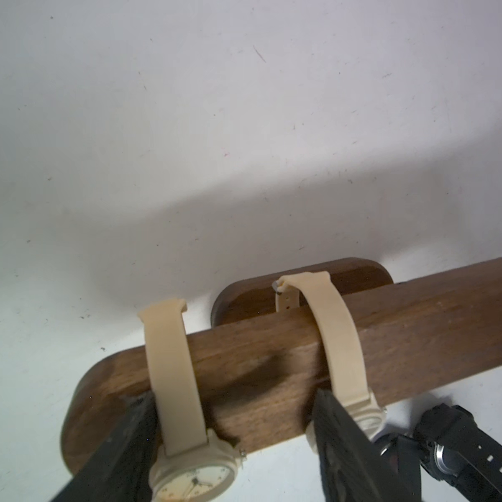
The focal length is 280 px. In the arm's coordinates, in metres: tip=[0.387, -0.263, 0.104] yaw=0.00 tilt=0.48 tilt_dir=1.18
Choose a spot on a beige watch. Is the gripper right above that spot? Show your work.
Beige watch: at (177, 391)
Where the gripper would land: (237, 403)
Error right in the picture: about -0.020 m
Error up in the picture: about 0.009 m
Picture right, in the arm's axes = (cos(yaw), sin(yaw)) = (cos(0.00), sin(0.00)) = (1.000, 0.000)
Picture up, in the arm's axes = (-sin(yaw), cos(yaw)) = (0.000, 1.000)
Move = error right * picture right + error up * picture up = -0.020 * (1.000, 0.000) + 0.009 * (0.000, 1.000) = (-0.020, 0.009) m
New position = tip + move = (0.387, -0.263) + (-0.020, 0.009) = (0.367, -0.254) m
Distance to move = sqrt((-0.020)^2 + 0.009^2) = 0.022 m
Lined up (within 0.02 m)? 0.022 >= 0.02, so no
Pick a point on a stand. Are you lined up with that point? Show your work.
Stand: at (407, 339)
Where the gripper would land: (237, 403)
Error right in the picture: about 0.070 m
Error up in the picture: about 0.015 m
Picture right, in the arm's axes = (cos(yaw), sin(yaw)) = (cos(0.00), sin(0.00)) = (1.000, 0.000)
Picture up, in the arm's axes = (-sin(yaw), cos(yaw)) = (0.000, 1.000)
Move = error right * picture right + error up * picture up = 0.070 * (1.000, 0.000) + 0.015 * (0.000, 1.000) = (0.070, 0.015) m
New position = tip + move = (0.387, -0.263) + (0.070, 0.015) = (0.457, -0.248) m
Distance to move = sqrt(0.070^2 + 0.015^2) = 0.072 m
Lined up (within 0.02 m)? 0.072 >= 0.02, so no
